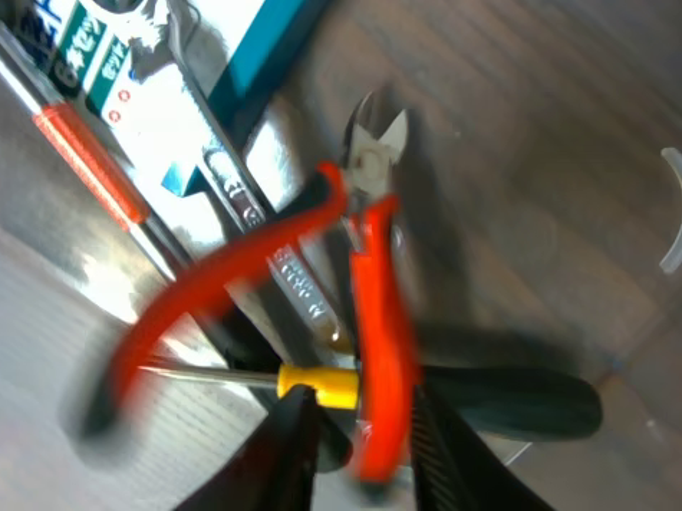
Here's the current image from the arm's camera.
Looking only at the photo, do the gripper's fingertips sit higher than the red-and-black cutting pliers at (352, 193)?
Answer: no
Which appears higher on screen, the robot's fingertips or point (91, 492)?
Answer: the robot's fingertips
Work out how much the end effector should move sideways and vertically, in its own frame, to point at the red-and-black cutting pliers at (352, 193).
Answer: left: 0.1 centimeters, up: 3.1 centimeters
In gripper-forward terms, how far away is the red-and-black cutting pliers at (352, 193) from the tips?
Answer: 5.4 centimeters
